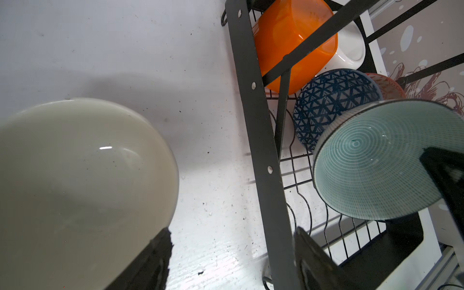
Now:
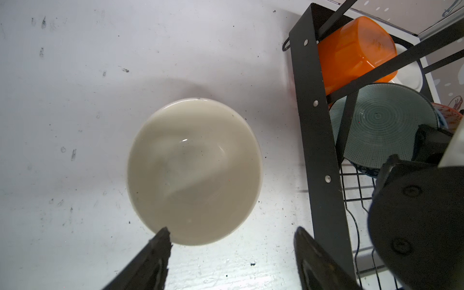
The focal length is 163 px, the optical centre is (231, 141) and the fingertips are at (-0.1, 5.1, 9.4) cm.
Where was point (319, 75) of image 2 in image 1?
[254, 52]
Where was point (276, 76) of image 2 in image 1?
[216, 56]
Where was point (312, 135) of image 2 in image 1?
[253, 123]
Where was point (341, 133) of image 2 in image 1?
[279, 118]
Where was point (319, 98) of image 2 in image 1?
[256, 79]
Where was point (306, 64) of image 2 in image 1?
[242, 40]
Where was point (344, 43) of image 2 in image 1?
[278, 14]
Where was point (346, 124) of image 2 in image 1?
[282, 108]
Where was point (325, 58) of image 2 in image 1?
[262, 33]
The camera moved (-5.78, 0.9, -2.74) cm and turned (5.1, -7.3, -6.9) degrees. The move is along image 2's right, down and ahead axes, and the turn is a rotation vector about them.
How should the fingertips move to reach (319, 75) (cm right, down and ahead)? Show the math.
Same point in image 1: (254, 52)
Lens distortion: small
Corrected for the turn = (254, 52) rotated by (-5.1, 7.3, 6.9) degrees = (284, 72)
Disparity in x = 284 - 319 = -35 px
Pixels from centre = 284 - 231 = 53 px
Depth = (focal length × move right - pixels from centre × move ahead) / disparity = (163 × (-5.78) - 53 × (-2.74)) / (-35) = (-942.14 - (-145.22)) / (-35) = -796.92 / (-35) = 22.8 cm
Right of the camera ≈ 12.3 cm
Down from the camera ≈ -8.7 cm
From the fingertips = (right, down, depth) - fingertips = (12.3, -8.7, 22.8) - (-0.1, 5.1, 9.4) = (12.4, -13.8, 13.4) cm
Would closing now pinch that exact spot? no
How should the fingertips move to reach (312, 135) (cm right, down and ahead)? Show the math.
Same point in image 1: (253, 123)
Lens distortion: small
Corrected for the turn = (253, 123) rotated by (-5.1, 7.3, 6.9) degrees = (276, 141)
Disparity in x = 276 - 312 = -36 px
Pixels from centre = 276 - 231 = 45 px
Depth = (focal length × move right - pixels from centre × move ahead) / disparity = (163 × (-5.78) - 45 × (-2.74)) / (-36) = (-942.14 - (-123.3)) / (-36) = -818.84 / (-36) = 22.7 cm
Right of the camera = (x - centre x) × depth / focal length = (312 - 231) × 22.7 / 163 = 11.3 cm
Down from the camera = (y - centre y) × depth / focal length = (135 - 141) × 22.7 / 163 = -0.8 cm
From the fingertips = (right, down, depth) - fingertips = (11.3, -0.8, 22.7) - (-0.1, 5.1, 9.4) = (11.4, -5.9, 13.3) cm
Would closing now pinch that exact spot? no
